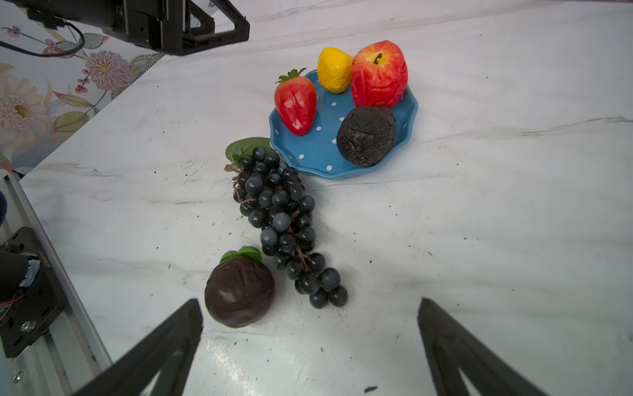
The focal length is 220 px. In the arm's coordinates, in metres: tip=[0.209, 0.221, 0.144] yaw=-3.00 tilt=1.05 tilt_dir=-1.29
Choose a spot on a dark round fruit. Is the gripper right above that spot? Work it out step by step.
Dark round fruit: at (337, 296)
Where the gripper would land: (343, 330)
Gap right in the image ~ -0.002 m
Gap up in the image ~ 0.024 m
Image right, in the arm's axes = (cos(yaw), sin(yaw)) = (cos(-3.00), sin(-3.00)) = (-0.990, -0.141)
Image up, in the arm's axes = (-sin(yaw), cos(yaw)) = (0.141, -0.990)
Move = gap right * image right + gap up * image up = -0.002 * (-0.990, -0.141) + 0.024 * (0.141, -0.990) = (0.005, -0.023) m
Target = tip + move = (0.209, 0.221) + (0.005, -0.023) = (0.214, 0.198) m
Length of the move = sqrt(0.005**2 + (-0.023)**2) = 0.024 m
Lined up (within 0.02 m)? 0.024 >= 0.02, so no
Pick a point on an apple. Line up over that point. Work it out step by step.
Apple: at (379, 65)
Where the gripper would land: (343, 330)
Gap right in the image ~ 0.067 m
Gap up in the image ~ 0.238 m
Image right, in the arm's axes = (cos(yaw), sin(yaw)) = (cos(-3.00), sin(-3.00)) = (-0.990, -0.141)
Image up, in the arm's axes = (-sin(yaw), cos(yaw)) = (0.141, -0.990)
Move = gap right * image right + gap up * image up = 0.067 * (-0.990, -0.141) + 0.238 * (0.141, -0.990) = (-0.033, -0.245) m
Target = tip + move = (0.209, 0.221) + (-0.033, -0.245) = (0.176, -0.024) m
Length of the move = sqrt((-0.033)**2 + (-0.245)**2) = 0.247 m
Lined up before moving (within 0.02 m)? 0.247 >= 0.02, so no
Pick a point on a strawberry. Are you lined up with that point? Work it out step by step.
Strawberry: at (295, 92)
Where the gripper would land: (343, 330)
Gap right in the image ~ -0.037 m
Gap up in the image ~ 0.247 m
Image right, in the arm's axes = (cos(yaw), sin(yaw)) = (cos(-3.00), sin(-3.00)) = (-0.990, -0.141)
Image up, in the arm's axes = (-sin(yaw), cos(yaw)) = (0.141, -0.990)
Move = gap right * image right + gap up * image up = -0.037 * (-0.990, -0.141) + 0.247 * (0.141, -0.990) = (0.071, -0.239) m
Target = tip + move = (0.209, 0.221) + (0.071, -0.239) = (0.280, -0.018) m
Length of the move = sqrt(0.071**2 + (-0.239)**2) = 0.249 m
Lined up (within 0.02 m)? 0.249 >= 0.02, so no
